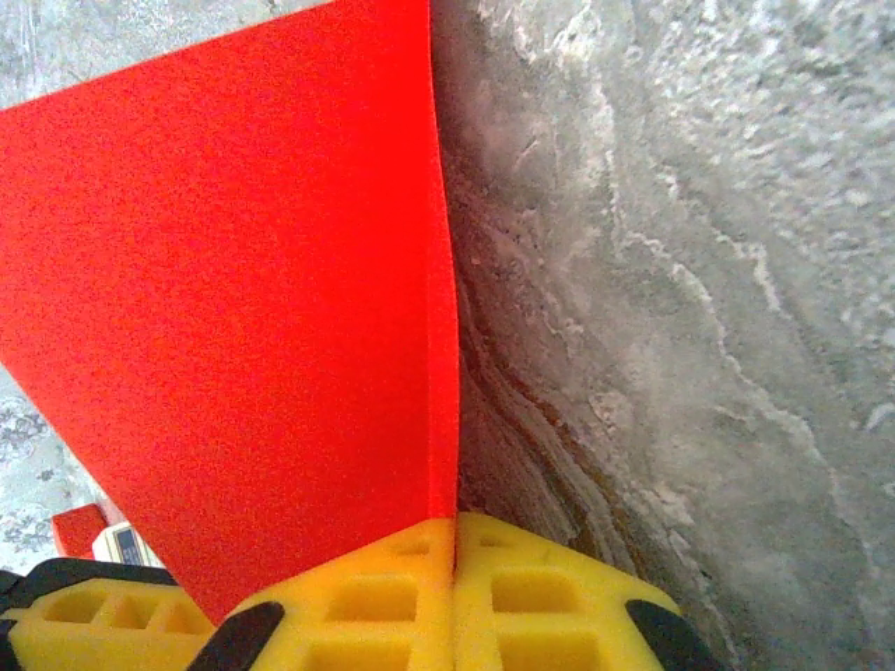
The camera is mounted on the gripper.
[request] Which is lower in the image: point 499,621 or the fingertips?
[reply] point 499,621
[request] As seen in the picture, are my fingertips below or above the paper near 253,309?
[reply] below
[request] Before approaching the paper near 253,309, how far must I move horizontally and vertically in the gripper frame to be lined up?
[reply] left: 0.035 meters and up: 0.036 meters
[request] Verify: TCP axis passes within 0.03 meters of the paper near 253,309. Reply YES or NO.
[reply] NO
